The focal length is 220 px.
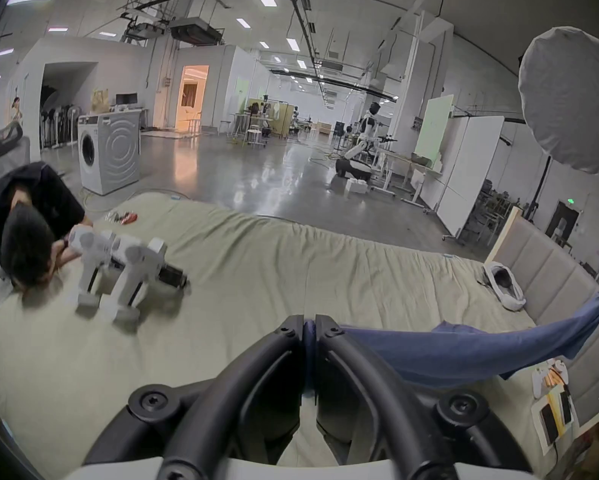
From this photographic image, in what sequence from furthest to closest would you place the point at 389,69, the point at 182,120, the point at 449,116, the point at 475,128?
the point at 182,120 > the point at 389,69 > the point at 449,116 > the point at 475,128

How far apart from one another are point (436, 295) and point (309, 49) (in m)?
7.600

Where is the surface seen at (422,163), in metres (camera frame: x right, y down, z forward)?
(2.133, -1.309, 3.166)

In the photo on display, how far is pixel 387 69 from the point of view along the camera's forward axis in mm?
4775

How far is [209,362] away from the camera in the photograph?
35.8cm

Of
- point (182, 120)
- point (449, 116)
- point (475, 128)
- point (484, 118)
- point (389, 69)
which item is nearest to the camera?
point (484, 118)

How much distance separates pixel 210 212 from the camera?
85.9 centimetres

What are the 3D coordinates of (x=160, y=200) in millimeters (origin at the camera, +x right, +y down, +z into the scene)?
(-656, -174, 865)

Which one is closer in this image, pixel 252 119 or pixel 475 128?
pixel 475 128

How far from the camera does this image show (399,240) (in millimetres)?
2131

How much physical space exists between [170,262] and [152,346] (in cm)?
27.8

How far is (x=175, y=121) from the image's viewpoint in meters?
5.445

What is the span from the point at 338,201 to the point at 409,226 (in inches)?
39.83

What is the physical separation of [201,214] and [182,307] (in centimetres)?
47.3

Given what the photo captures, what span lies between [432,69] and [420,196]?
144.78 inches

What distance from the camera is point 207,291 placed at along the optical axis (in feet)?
1.688

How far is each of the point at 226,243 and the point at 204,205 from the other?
312 millimetres

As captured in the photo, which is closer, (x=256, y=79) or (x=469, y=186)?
(x=469, y=186)

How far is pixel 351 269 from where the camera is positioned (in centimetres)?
71.7

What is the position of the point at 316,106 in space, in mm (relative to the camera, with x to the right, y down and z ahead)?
(494, -4116, 5790)

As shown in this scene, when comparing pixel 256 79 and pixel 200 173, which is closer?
pixel 200 173

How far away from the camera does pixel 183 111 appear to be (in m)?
5.493

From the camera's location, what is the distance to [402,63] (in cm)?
440.8
